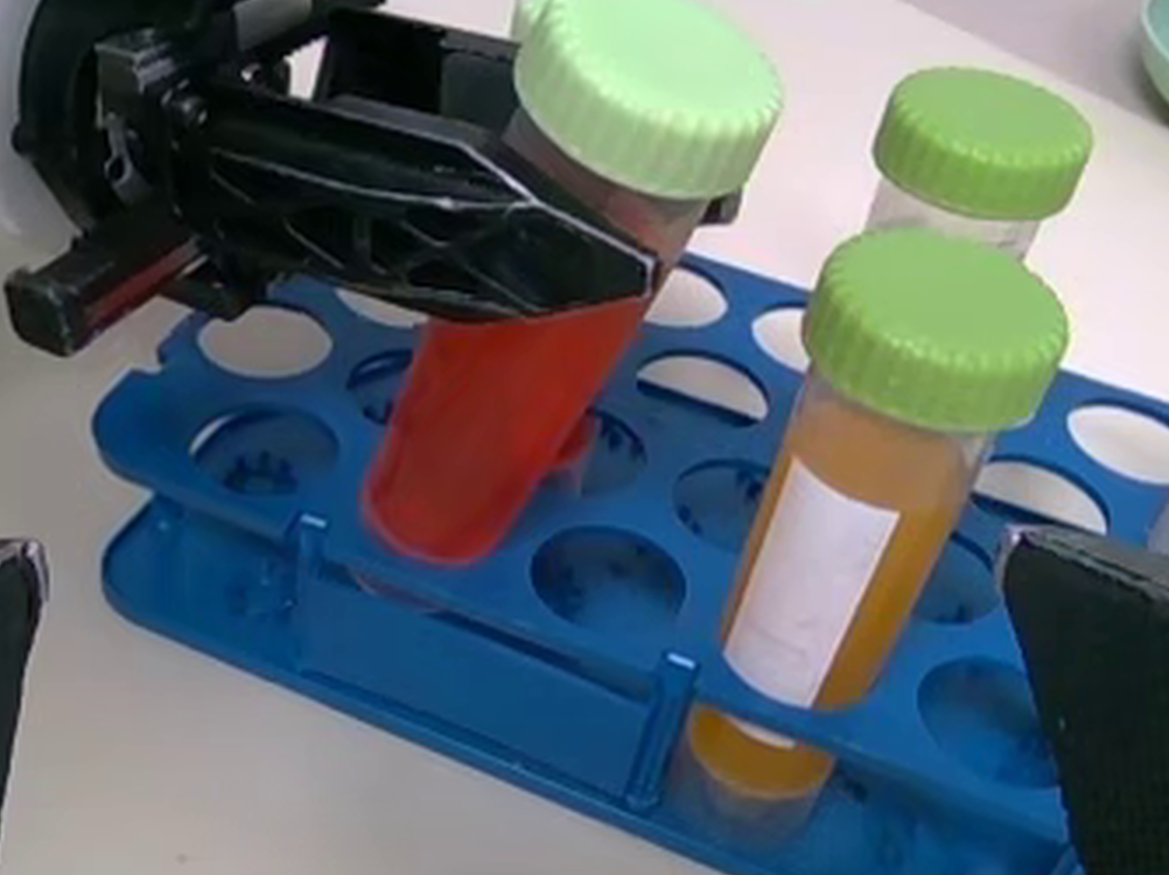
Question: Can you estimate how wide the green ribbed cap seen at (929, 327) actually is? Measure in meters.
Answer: 0.032 meters

